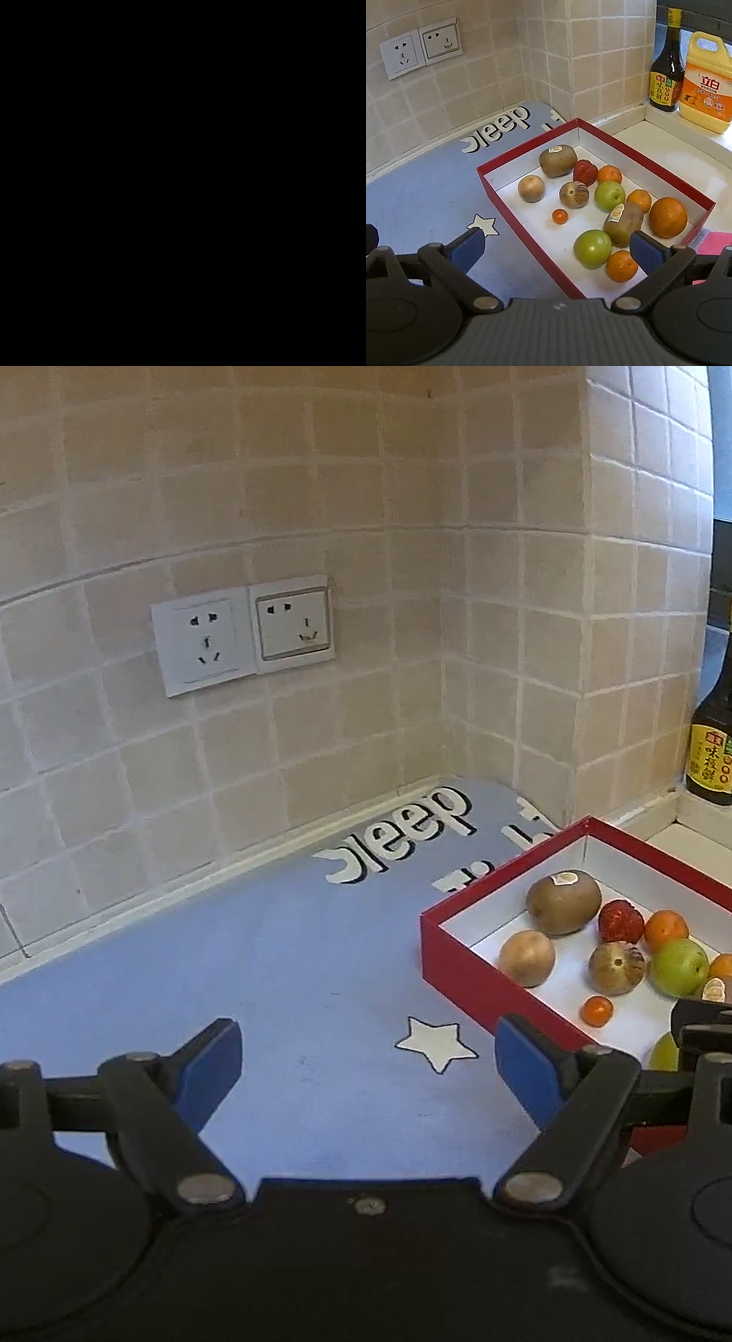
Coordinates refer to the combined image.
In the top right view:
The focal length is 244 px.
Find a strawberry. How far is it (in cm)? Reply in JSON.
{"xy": [584, 171], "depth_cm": 40.8}
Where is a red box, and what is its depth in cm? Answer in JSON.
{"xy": [524, 203], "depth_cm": 41.0}
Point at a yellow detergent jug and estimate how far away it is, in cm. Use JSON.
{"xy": [711, 82], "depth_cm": 43.8}
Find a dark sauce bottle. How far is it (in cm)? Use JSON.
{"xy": [666, 63], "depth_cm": 51.2}
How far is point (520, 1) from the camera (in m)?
0.44
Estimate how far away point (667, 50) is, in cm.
49.9
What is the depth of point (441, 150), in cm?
52.3
